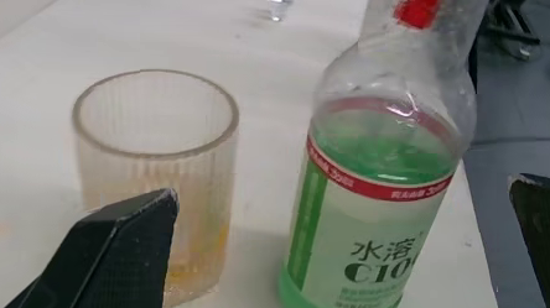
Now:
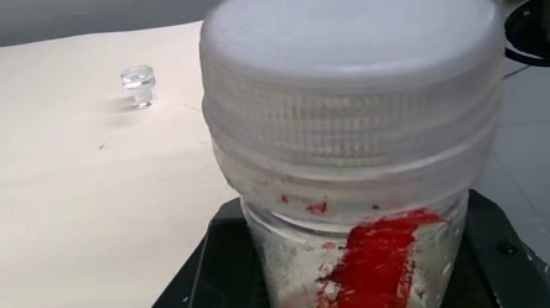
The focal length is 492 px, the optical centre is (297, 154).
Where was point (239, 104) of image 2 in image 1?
out of view
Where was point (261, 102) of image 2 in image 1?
out of view
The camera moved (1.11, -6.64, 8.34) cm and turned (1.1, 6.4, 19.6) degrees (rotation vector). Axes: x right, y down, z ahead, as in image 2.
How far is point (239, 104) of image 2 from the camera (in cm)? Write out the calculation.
In image 1: out of view, so can't triangulate
Estimated depth ≈ 5.4 cm
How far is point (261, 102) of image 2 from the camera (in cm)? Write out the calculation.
In image 1: out of view, so can't triangulate
Estimated depth ≈ 5.2 cm
